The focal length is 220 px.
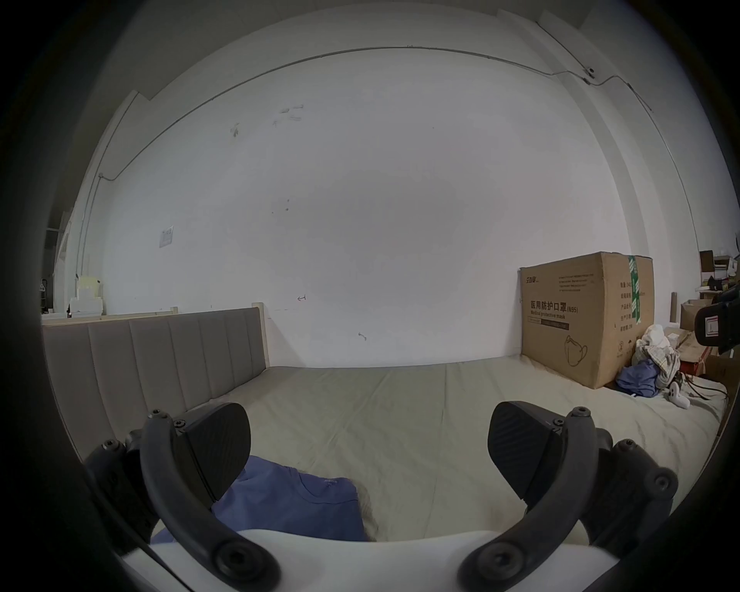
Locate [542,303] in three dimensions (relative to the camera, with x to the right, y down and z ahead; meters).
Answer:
(0.854, 0.035, 0.868)

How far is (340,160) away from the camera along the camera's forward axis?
1.170m

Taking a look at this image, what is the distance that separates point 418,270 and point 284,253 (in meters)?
0.774

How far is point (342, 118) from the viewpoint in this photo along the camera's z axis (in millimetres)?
1168

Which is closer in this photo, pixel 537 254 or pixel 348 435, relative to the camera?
pixel 348 435

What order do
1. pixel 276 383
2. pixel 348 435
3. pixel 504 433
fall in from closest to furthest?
pixel 504 433
pixel 348 435
pixel 276 383

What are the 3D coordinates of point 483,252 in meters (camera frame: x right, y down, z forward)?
(0.627, -0.248, 1.098)

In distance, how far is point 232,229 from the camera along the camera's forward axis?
1247 mm

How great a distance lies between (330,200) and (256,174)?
63.7cm

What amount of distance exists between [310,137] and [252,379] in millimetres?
1534

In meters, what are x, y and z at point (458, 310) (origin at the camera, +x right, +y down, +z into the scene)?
(0.477, 0.072, 1.117)

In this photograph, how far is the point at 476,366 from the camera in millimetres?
967

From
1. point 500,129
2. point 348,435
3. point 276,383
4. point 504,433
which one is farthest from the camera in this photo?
point 500,129

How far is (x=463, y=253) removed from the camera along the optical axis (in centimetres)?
111.0

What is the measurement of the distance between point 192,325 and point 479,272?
54.33 inches

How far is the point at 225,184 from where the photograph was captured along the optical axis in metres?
1.256

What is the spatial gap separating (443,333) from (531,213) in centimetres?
94.3

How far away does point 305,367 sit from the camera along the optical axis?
1.195 metres

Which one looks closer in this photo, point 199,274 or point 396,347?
point 396,347

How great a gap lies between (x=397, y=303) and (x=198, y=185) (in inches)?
72.42

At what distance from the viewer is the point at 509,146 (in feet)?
3.444

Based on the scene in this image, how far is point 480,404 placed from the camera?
1.998 feet

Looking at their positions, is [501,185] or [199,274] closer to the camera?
[501,185]
